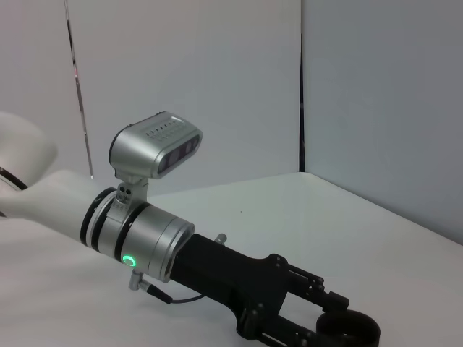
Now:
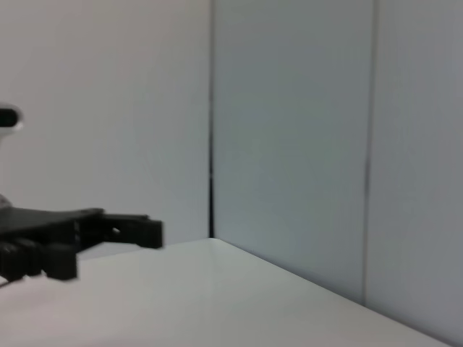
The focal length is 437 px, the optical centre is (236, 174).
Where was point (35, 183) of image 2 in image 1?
[128, 117]
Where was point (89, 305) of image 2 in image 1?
hidden
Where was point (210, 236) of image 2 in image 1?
[301, 168]
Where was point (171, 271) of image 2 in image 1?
[261, 205]
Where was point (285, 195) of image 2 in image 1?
[387, 127]
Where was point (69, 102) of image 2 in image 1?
[155, 30]
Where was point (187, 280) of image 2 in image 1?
[278, 215]
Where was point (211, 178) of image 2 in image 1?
[302, 108]
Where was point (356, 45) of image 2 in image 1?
out of view
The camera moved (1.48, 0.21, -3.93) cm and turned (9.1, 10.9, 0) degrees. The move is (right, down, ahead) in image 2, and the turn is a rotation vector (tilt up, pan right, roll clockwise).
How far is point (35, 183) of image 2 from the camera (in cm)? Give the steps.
Same point in image 1: (128, 117)
Lens distortion: small
With the camera's turn undone = (128, 117) rotated by (-9.1, -10.9, 0) degrees = (35, 185)
Disparity in y = 185 - 183 = 2 px, too small to triangulate
Depth: about 73.6 cm
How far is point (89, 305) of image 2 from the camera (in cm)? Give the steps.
Same point in image 1: hidden, so can't triangulate
Depth: about 61.2 cm
